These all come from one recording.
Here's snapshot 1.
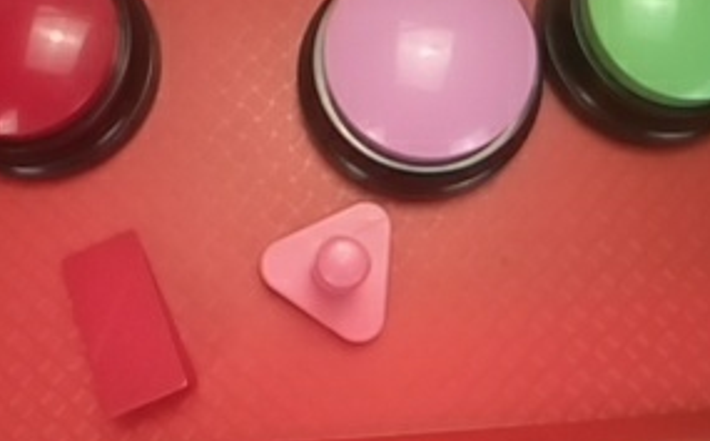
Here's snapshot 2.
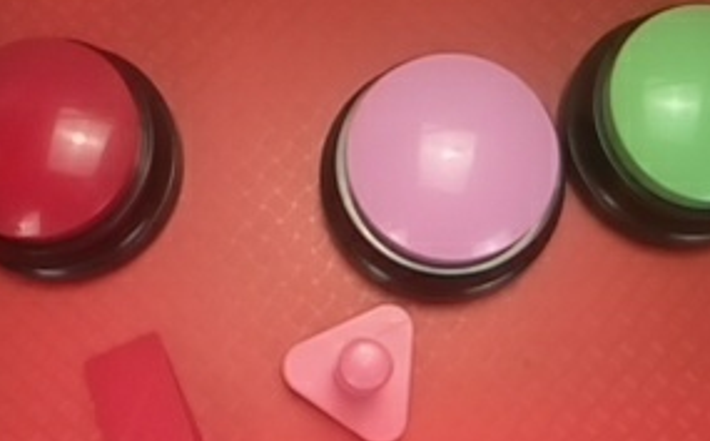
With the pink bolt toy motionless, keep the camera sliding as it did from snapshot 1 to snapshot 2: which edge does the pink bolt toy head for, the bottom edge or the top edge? the bottom edge
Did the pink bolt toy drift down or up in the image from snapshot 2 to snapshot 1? up
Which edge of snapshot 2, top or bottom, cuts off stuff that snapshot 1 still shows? bottom
